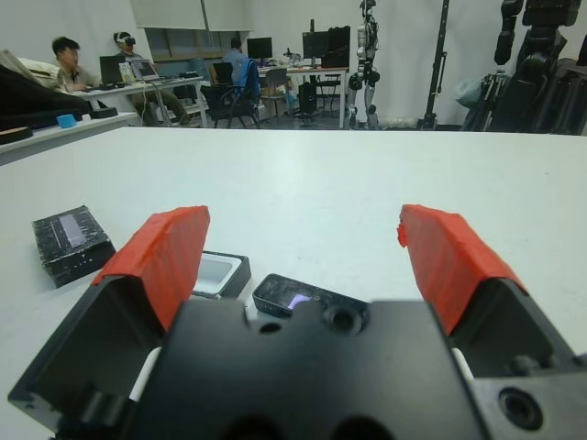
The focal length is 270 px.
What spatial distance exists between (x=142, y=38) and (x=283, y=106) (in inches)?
65.66

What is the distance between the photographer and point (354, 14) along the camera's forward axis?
2631 millimetres

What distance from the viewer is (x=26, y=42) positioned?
202.7 centimetres

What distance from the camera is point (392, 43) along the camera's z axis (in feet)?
7.33

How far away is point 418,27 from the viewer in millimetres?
2136

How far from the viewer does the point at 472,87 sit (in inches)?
77.66

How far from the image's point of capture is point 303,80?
281.8 cm

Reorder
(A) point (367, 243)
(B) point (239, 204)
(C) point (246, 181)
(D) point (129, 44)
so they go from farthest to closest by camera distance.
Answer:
(D) point (129, 44) > (C) point (246, 181) > (B) point (239, 204) > (A) point (367, 243)

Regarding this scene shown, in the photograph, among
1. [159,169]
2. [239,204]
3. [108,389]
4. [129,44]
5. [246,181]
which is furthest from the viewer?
[129,44]

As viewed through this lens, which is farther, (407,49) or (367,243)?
(407,49)

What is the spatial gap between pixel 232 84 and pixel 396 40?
1.41 metres

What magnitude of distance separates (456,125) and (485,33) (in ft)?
2.21

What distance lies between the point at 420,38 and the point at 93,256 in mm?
2743

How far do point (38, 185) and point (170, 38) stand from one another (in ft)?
12.01

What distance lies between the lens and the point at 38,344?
18.5 centimetres

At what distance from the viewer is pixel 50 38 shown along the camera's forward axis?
7.111 ft

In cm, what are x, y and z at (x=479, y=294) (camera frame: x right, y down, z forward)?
(4.9, 1.6, 7.5)

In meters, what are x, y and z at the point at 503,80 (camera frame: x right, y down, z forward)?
(1.233, -0.969, 1.658)

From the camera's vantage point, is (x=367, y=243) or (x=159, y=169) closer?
(x=367, y=243)

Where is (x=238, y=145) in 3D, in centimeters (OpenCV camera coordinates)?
(-13.1, -18.9, 55.8)

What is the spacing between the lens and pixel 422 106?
2356 mm

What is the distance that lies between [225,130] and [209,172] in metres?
0.28

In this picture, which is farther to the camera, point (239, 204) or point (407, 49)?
point (407, 49)
